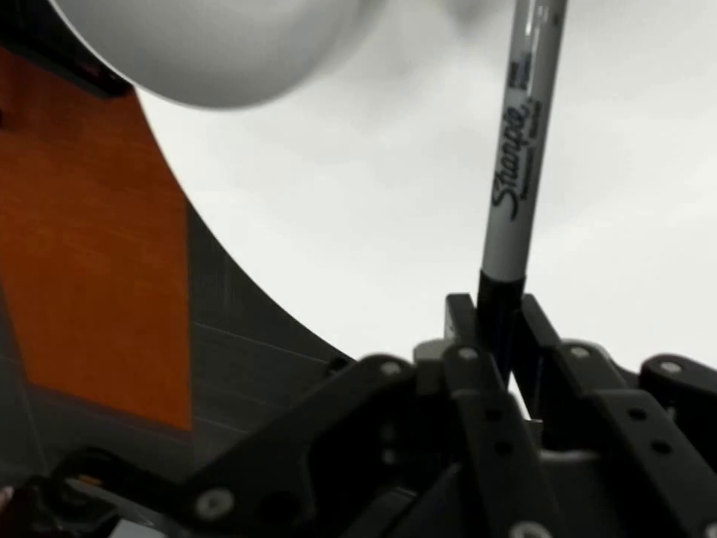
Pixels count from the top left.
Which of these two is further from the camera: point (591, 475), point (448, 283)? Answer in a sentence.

Point (448, 283) is the more distant one.

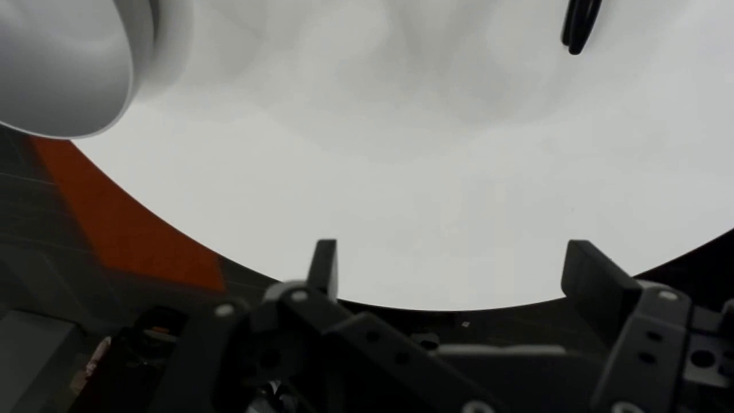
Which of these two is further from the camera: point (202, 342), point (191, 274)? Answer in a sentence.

Point (191, 274) is the more distant one.

